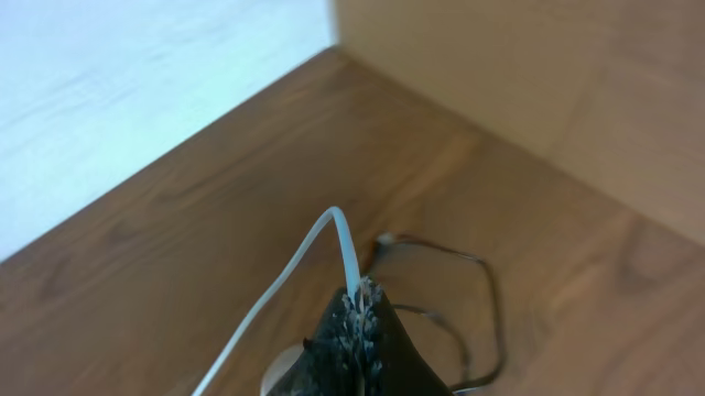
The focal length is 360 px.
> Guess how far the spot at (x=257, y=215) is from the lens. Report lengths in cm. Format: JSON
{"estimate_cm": 46.8}
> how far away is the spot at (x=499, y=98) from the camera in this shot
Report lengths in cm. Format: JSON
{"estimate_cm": 47.2}
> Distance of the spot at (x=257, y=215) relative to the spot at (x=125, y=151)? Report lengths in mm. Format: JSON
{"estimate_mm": 202}
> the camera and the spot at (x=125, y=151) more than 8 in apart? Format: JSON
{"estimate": true}
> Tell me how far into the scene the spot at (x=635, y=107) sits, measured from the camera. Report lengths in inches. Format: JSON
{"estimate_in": 14.2}
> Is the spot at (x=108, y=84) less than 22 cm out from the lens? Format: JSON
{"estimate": false}
